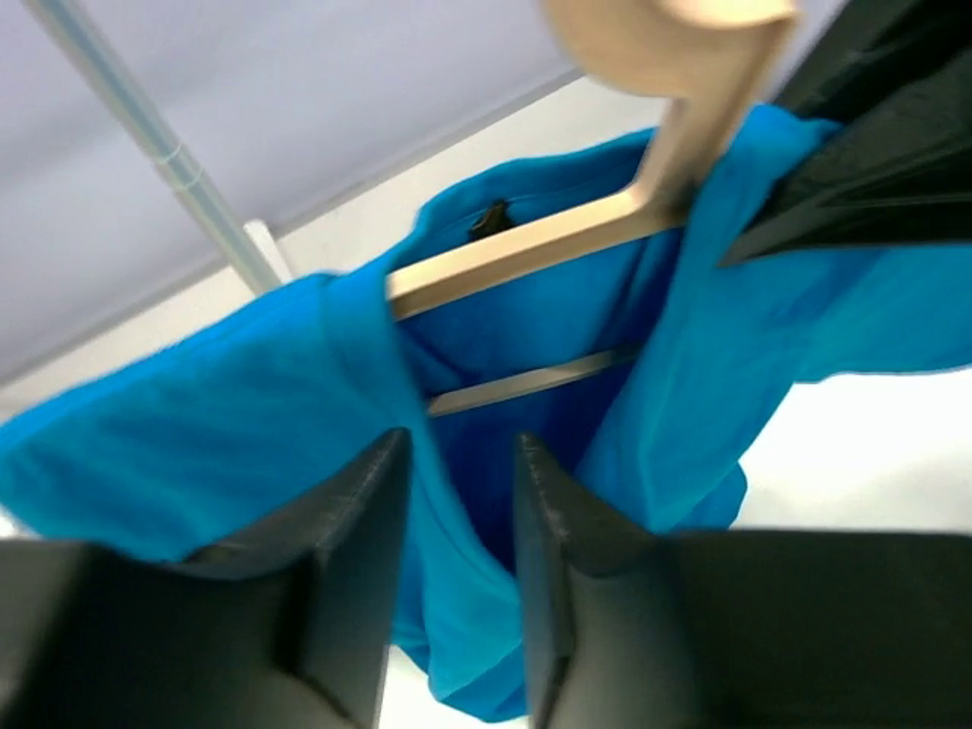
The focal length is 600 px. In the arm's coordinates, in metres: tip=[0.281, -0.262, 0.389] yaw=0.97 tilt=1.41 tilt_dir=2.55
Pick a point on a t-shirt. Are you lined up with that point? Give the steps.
T-shirt: pixel (629, 429)
Where the gripper would land, going straight down: (495, 628)
Error right in the picture ≈ 0.054 m
Error up in the picture ≈ 0.024 m
Picture right, in the arm's axes = (cos(yaw), sin(yaw)) = (cos(0.97), sin(0.97)) = (0.565, 0.825)
Picture up, in the arm's axes = (-sin(yaw), cos(yaw)) = (-0.825, 0.565)
Move = error right × picture right + error up × picture up = 0.054 × (0.565, 0.825) + 0.024 × (-0.825, 0.565) = (0.011, 0.058) m
New position = tip + move = (0.281, -0.262) + (0.011, 0.058) = (0.292, -0.204) m
Length of the move = √(0.011² + 0.058²) = 0.059 m
Lined up (within 0.02 m)? 0.059 ≥ 0.02, so no
